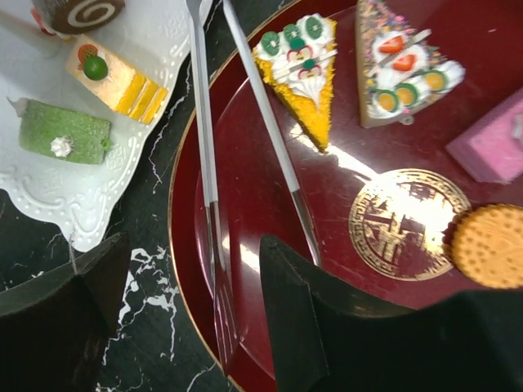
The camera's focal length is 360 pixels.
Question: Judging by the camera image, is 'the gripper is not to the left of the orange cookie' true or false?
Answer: False.

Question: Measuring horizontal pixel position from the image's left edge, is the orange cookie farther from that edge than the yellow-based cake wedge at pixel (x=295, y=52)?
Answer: Yes.

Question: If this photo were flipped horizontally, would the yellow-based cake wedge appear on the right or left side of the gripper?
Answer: Left.

